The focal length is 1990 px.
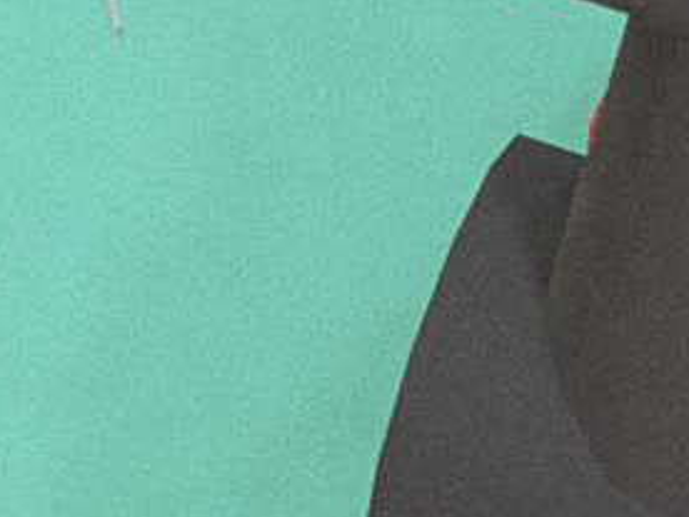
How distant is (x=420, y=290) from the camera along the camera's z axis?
819 mm

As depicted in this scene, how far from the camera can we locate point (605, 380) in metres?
0.339

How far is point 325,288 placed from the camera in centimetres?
82.5

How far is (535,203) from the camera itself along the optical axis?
37.3cm

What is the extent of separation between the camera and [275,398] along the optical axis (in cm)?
81.5

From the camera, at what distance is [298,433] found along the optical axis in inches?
31.88

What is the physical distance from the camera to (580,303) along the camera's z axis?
0.337 metres
